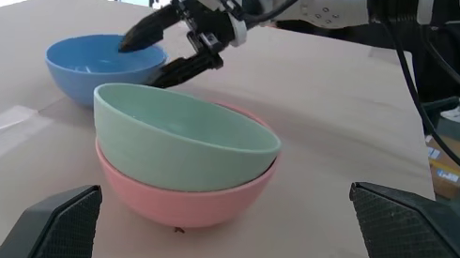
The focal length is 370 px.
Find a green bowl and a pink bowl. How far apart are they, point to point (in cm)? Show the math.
Green bowl: pixel (173, 141), depth ≈ 20.8 cm
Pink bowl: pixel (173, 208), depth ≈ 23.5 cm
Difference in the image plane ≈ 4.1 cm
Depth difference = 23.5 - 20.8 = 2.7 cm
Distance = √(difference in the image plane² + depth difference²) = √(4.1² + 2.7²) = 4.9 cm
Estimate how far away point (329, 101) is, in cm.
48.1
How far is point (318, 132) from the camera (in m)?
0.412
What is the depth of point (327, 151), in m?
0.382
